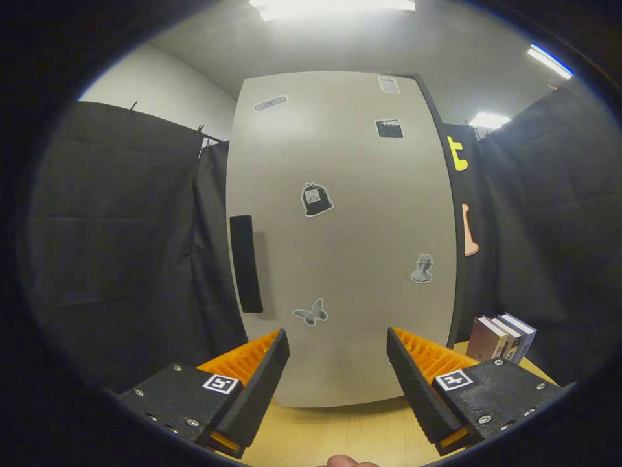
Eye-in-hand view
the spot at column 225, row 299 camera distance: 946 millimetres
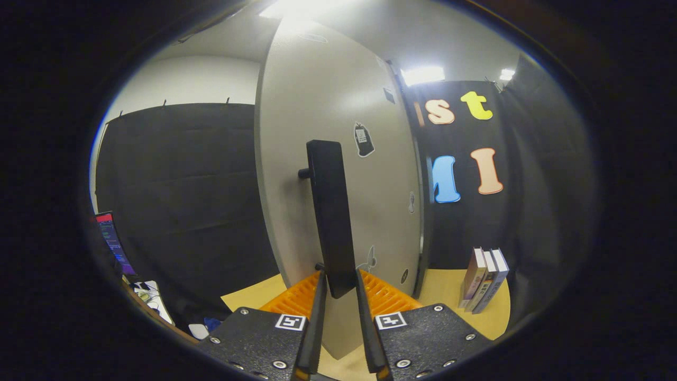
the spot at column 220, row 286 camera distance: 712 millimetres
